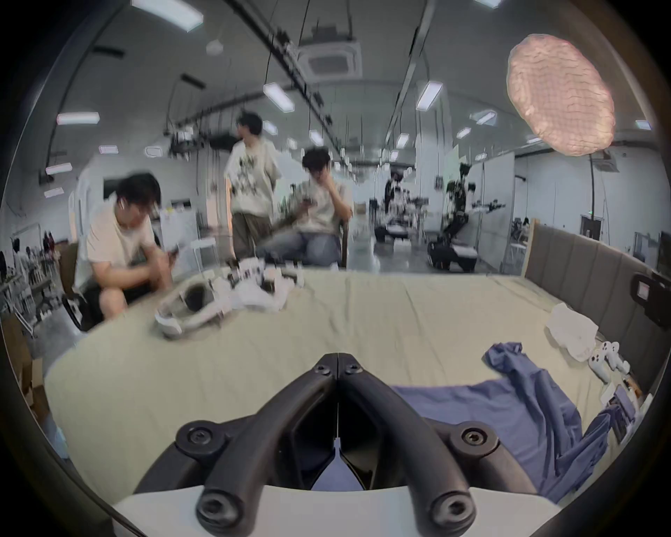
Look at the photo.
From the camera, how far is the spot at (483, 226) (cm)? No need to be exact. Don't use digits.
Two hundred seventy-five centimetres
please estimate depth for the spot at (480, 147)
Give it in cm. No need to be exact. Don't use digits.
Five hundred eight centimetres
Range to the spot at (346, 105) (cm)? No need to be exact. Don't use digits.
Five hundred twenty-nine centimetres
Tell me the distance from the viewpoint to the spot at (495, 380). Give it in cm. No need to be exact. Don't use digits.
Thirty centimetres
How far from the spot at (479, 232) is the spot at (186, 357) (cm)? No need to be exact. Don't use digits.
Three hundred ninety-six centimetres
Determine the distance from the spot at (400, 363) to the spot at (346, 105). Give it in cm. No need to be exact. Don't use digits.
Seven hundred sixty-two centimetres
